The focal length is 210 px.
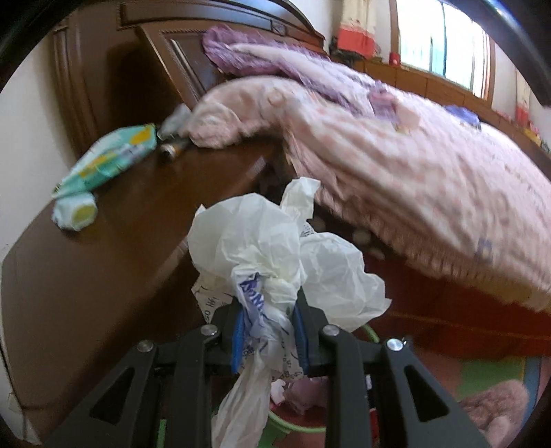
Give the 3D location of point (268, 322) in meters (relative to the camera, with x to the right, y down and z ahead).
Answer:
(0.000, 0.043, 0.098)

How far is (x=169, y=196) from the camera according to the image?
0.651 ft

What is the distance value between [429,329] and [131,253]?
63.2 centimetres

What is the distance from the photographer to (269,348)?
0.315ft

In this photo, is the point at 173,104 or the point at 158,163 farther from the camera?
the point at 173,104

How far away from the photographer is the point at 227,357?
6.8cm

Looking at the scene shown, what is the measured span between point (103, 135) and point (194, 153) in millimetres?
286

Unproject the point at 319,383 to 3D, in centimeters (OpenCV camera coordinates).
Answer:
(11.5, 33.5, 38.2)

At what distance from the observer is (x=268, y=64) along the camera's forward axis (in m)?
0.367

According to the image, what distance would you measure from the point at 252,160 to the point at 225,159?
0.035 metres

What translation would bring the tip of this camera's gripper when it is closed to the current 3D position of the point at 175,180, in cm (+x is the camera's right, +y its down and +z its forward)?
(-10.5, -9.7, 8.9)

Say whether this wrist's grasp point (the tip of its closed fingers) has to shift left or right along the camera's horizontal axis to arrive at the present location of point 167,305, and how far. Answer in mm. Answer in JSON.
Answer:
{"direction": "left", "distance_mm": 73}

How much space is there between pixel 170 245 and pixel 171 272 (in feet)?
0.077

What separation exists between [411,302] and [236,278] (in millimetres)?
445

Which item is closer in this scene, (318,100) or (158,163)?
(158,163)

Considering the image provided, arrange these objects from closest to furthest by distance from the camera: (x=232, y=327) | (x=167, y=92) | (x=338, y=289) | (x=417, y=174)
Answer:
1. (x=232, y=327)
2. (x=338, y=289)
3. (x=417, y=174)
4. (x=167, y=92)

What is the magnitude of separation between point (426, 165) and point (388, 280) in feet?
0.744

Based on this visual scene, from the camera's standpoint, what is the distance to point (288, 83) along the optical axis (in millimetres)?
321

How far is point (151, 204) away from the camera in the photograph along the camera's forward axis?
190mm

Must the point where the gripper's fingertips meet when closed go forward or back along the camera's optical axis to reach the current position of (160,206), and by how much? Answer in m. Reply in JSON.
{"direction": "forward", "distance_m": 0.056}

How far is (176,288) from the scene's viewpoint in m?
0.142

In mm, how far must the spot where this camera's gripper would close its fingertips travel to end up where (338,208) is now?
197

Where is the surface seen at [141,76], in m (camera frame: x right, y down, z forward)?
(-0.273, -0.342, 0.297)

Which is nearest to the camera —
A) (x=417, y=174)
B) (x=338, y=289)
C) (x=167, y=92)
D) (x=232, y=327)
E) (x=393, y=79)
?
(x=232, y=327)

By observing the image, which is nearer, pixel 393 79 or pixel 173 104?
pixel 173 104

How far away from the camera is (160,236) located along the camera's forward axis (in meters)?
0.158

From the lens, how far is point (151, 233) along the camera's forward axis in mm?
161
